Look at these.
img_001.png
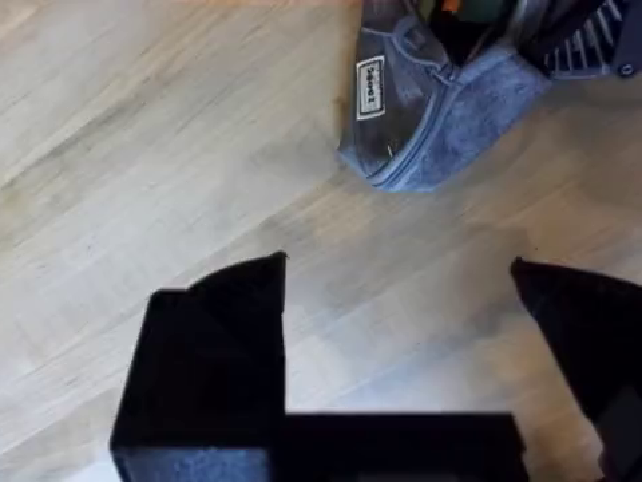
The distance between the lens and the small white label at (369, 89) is 31.2 cm.
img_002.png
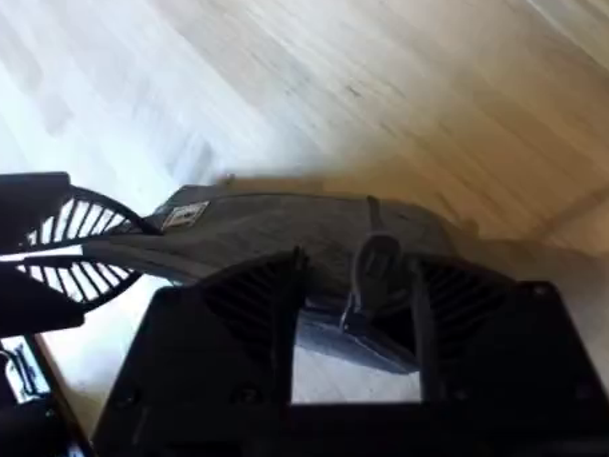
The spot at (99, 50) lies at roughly 45.2 cm from the camera.
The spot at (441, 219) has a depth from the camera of 25.3 cm.
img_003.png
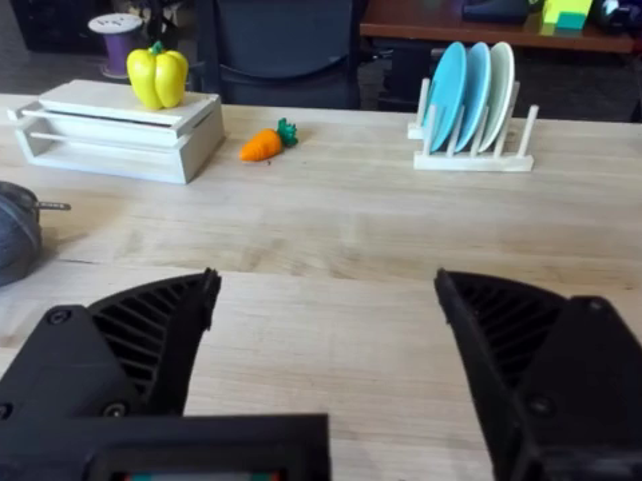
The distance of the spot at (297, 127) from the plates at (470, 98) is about 21.2 cm.
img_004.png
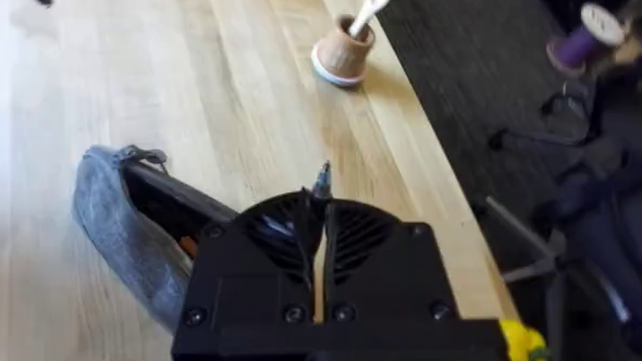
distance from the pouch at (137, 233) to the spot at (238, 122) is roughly 21.9 cm
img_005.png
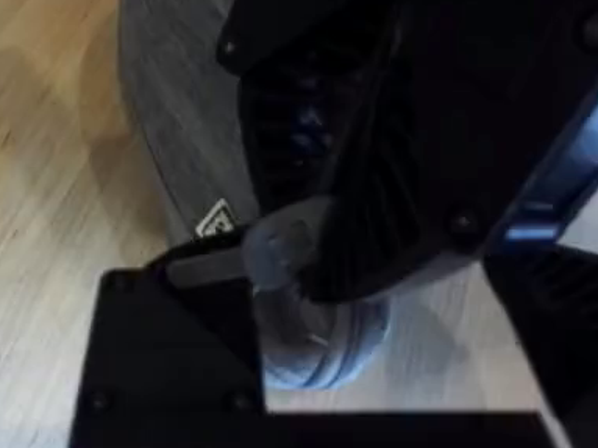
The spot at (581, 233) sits 32.3 cm from the camera.
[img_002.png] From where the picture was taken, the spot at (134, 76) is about 42.1 cm away.
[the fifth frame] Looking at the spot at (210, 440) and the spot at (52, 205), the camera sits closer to the spot at (210, 440).
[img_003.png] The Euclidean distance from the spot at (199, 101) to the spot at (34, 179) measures 19.0 cm.
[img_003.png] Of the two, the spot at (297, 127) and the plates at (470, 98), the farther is the spot at (297, 127).
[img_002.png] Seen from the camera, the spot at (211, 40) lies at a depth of 36.0 cm.
